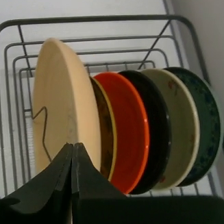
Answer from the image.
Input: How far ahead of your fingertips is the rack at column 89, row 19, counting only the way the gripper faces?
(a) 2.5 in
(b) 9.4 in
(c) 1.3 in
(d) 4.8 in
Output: b
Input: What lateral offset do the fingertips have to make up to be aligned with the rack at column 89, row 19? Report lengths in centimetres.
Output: right 1.4 cm
